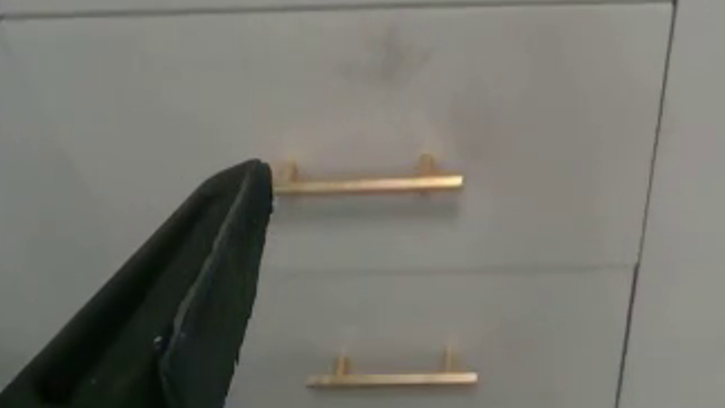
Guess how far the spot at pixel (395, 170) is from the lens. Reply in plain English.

The camera is separated from the spot at pixel (395, 170) by 58.3 cm.

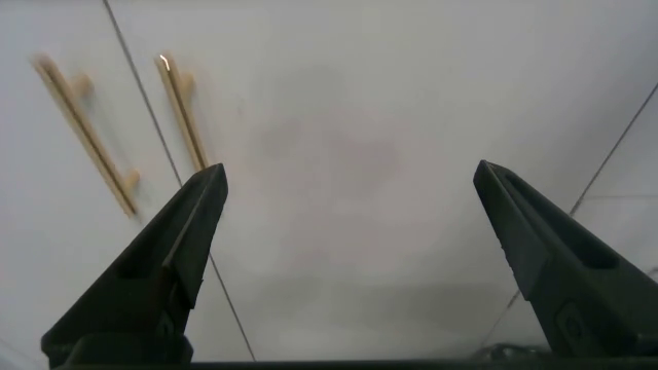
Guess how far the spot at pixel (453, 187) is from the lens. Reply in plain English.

The camera is separated from the spot at pixel (453, 187) by 31.9 cm.

